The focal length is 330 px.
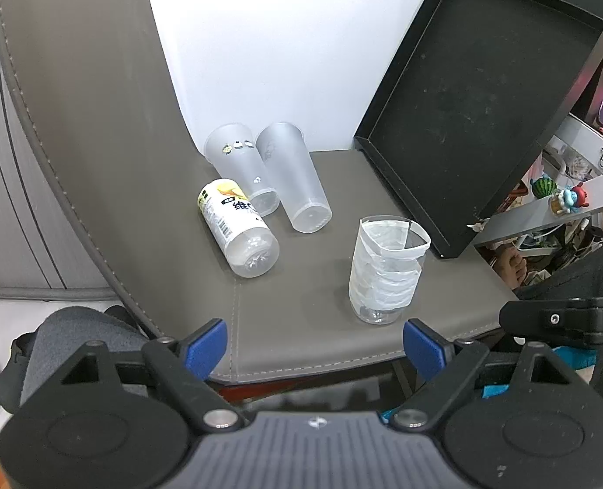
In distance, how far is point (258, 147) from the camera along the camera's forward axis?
507 mm

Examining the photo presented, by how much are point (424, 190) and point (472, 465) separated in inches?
20.15

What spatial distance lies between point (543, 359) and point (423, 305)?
0.306 meters

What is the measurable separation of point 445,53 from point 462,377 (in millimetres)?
569

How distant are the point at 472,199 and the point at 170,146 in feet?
1.376

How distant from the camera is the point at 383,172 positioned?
565mm

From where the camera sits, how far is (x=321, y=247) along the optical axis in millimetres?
430

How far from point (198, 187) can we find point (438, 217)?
1.204ft

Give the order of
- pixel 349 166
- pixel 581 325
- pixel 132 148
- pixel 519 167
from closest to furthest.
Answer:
pixel 581 325 → pixel 132 148 → pixel 519 167 → pixel 349 166

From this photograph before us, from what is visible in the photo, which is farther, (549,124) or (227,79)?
(227,79)

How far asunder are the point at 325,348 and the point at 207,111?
0.451 meters

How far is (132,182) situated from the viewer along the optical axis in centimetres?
24.2

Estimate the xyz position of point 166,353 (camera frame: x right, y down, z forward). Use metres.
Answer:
(-0.040, 0.032, 0.087)

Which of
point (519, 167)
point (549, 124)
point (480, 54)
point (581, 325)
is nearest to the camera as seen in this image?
point (581, 325)

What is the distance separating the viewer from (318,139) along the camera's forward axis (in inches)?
24.96

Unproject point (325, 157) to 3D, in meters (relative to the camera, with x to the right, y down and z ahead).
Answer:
(0.044, -0.165, 0.605)

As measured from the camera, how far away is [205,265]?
0.366 metres

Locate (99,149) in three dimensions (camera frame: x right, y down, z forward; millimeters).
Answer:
(-141, -66, 189)

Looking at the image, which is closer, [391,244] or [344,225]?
[391,244]

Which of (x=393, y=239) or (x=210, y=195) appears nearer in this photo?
(x=393, y=239)

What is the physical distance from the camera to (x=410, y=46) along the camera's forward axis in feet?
1.691

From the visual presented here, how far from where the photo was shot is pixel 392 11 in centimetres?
46.7

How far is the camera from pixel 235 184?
0.419 metres
